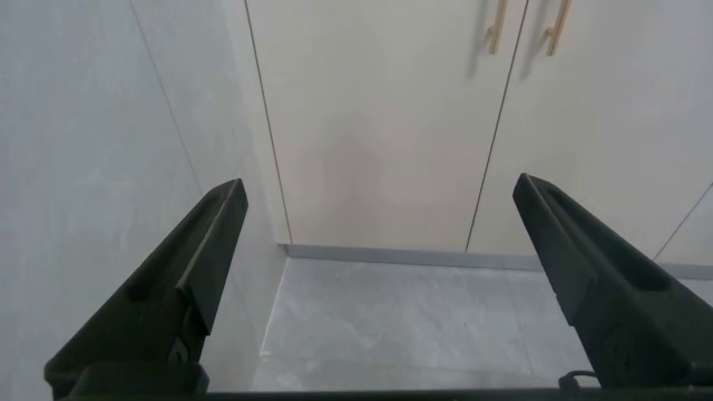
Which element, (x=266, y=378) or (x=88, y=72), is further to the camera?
(x=266, y=378)

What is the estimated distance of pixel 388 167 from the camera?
0.688m

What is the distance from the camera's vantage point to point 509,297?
84.8 centimetres

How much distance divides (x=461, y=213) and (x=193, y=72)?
0.553 meters

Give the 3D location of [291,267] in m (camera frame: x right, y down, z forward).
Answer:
(-0.160, 0.153, 0.915)

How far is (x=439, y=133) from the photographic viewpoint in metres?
0.634

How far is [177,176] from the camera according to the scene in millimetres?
443

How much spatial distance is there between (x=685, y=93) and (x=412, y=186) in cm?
46.8

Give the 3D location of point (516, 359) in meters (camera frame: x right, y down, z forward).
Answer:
(0.336, 0.313, 0.734)

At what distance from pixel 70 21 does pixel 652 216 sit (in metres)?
0.972

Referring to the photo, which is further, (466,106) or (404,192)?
(404,192)

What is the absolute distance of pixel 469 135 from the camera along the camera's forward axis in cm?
63.4

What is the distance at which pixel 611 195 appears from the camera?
0.695 metres

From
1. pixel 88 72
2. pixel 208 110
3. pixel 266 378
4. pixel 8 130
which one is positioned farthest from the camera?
pixel 266 378

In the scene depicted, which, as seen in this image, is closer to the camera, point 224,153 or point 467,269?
point 224,153

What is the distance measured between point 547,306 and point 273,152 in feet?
2.319

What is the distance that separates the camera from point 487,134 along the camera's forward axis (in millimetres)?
630

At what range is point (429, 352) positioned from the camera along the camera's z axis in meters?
0.754

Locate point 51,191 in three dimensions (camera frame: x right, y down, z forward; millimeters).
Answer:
(-243, -14, 282)

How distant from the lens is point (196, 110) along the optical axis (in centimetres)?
47.8

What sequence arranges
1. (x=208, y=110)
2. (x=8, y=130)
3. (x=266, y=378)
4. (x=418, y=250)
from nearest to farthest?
(x=8, y=130), (x=208, y=110), (x=266, y=378), (x=418, y=250)

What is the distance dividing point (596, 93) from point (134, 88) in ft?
2.156

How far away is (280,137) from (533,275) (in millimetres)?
702
